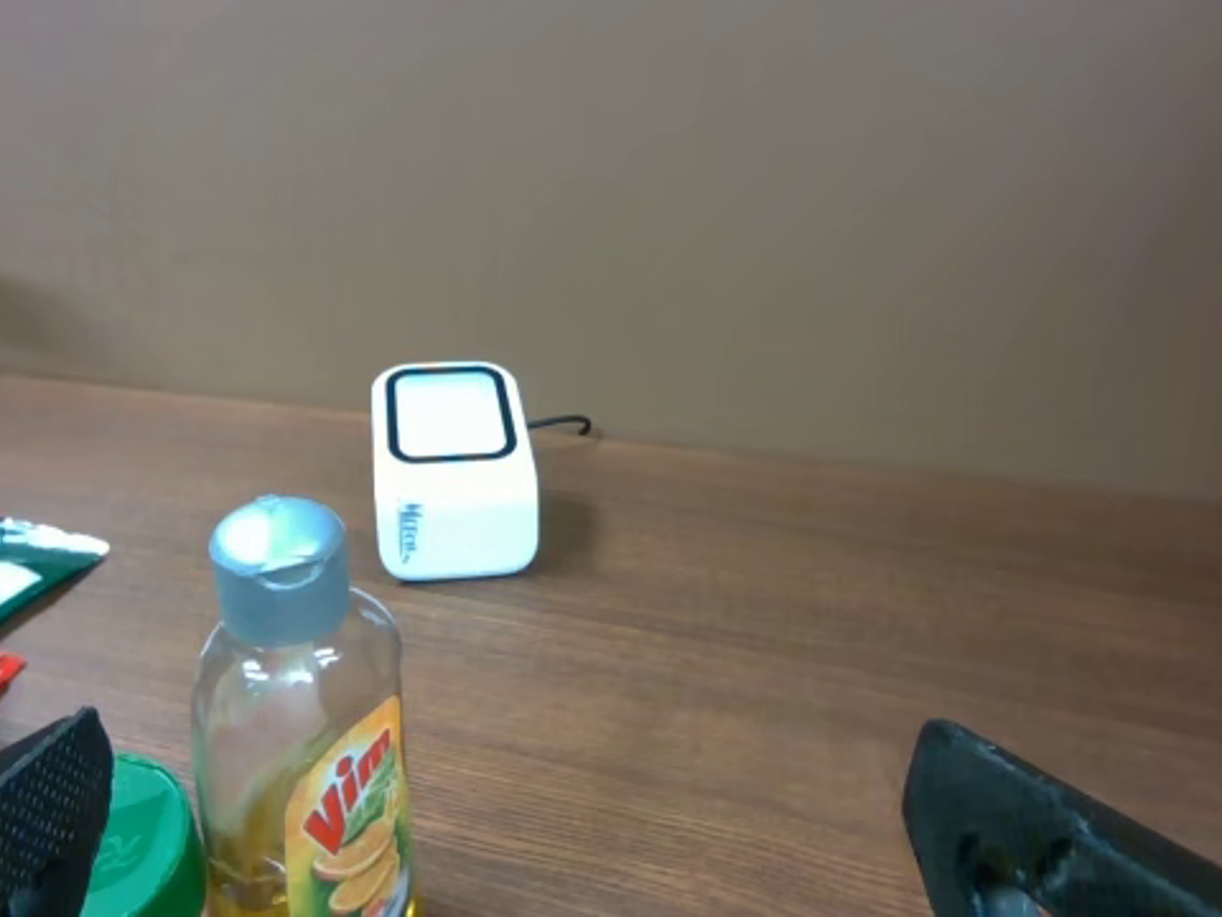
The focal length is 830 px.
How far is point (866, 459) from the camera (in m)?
0.60
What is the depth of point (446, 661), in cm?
40.3
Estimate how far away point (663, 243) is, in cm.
57.4
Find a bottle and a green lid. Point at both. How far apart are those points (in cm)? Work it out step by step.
Bottle: pixel (299, 701), depth ≈ 19.8 cm
Green lid: pixel (151, 857), depth ≈ 20.6 cm
Gap across the image ≈ 5.7 cm
Depth gap = 20.6 - 19.8 = 0.8 cm
Total distance = √(gap across the image² + depth gap²) = √(5.7² + 0.8²) = 5.8 cm
